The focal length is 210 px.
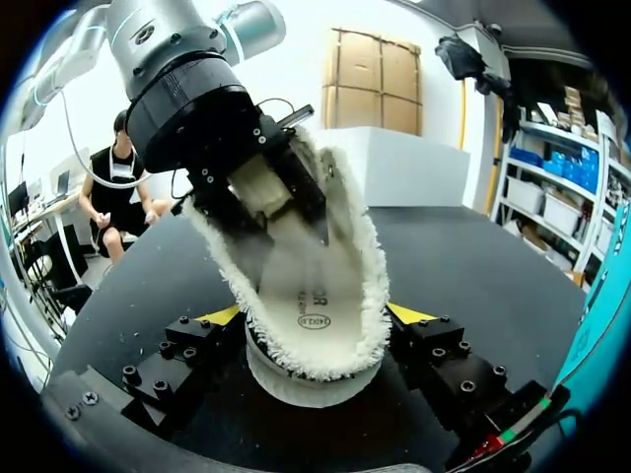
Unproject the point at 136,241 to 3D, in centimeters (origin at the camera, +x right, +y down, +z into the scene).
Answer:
(-24.9, 1.1, 20.9)

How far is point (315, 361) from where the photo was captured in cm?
7.6

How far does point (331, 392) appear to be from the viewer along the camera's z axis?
7.4cm

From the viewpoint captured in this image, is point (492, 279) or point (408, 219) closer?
point (492, 279)

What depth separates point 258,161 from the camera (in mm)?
143

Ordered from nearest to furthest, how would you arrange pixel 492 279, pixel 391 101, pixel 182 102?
1. pixel 182 102
2. pixel 492 279
3. pixel 391 101

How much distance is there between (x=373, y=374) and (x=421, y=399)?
0.122ft

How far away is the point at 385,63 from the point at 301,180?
1671 millimetres

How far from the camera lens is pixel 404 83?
1.21m

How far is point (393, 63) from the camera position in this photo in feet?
3.70

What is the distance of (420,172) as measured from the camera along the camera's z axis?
14.28 inches

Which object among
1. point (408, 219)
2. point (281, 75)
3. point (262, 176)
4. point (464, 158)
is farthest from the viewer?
point (281, 75)

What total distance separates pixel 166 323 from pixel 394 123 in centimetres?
166.2

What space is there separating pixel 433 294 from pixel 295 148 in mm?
167

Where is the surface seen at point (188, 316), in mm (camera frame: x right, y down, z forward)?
(-93, 60, 123)

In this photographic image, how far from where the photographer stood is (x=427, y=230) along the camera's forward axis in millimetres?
287

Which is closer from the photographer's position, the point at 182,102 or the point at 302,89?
the point at 182,102

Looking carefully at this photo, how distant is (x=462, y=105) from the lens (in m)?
0.94

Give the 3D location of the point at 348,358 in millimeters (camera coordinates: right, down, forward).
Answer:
(14, 53, 77)

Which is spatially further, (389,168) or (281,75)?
(281,75)

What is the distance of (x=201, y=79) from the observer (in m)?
0.08

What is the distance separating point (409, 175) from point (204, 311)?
0.39 metres

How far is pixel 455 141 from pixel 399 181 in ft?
6.18
